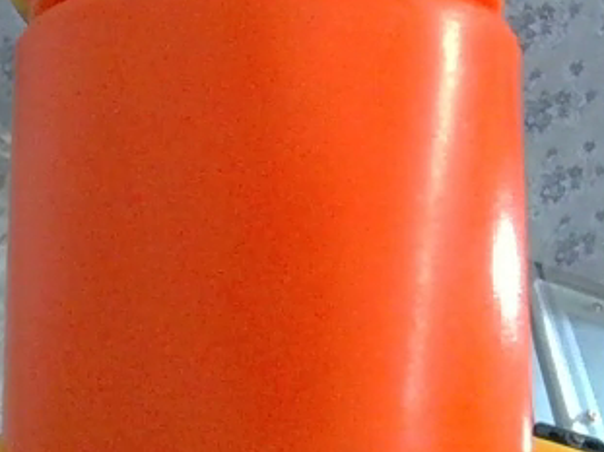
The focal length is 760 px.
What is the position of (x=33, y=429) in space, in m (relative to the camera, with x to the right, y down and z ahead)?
(-0.022, 0.017, 0.061)

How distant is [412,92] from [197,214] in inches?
0.75

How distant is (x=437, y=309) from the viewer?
60 millimetres

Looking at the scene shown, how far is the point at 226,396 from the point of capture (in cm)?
5.6

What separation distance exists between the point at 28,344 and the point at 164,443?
0.050ft

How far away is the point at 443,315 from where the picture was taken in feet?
0.197

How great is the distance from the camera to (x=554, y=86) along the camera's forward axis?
68.4cm

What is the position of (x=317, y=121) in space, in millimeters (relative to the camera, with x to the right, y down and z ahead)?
(1, -8, 56)

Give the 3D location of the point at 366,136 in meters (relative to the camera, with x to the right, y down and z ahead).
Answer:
(0.005, -0.007, 0.057)

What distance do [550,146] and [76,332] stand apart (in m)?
0.717

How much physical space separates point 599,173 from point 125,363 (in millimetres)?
751

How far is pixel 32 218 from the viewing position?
6.3 centimetres

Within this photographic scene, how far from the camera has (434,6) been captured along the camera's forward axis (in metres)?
0.060

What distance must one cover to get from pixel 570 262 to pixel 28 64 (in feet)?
2.666

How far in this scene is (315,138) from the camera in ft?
0.184

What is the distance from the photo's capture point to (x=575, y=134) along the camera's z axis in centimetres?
71.7

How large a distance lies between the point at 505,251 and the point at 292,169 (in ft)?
0.070

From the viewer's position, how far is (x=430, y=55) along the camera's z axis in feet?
0.196
